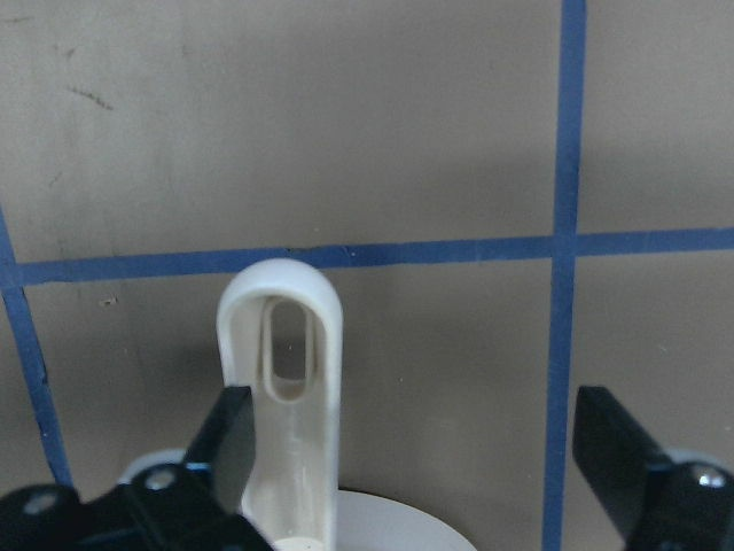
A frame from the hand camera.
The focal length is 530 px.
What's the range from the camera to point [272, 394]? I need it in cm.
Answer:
20.7
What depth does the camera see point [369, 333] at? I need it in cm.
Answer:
23.0
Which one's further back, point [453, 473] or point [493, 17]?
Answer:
point [453, 473]
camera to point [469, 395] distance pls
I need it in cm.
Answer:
23.7
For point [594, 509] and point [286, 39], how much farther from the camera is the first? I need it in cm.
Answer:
4.7
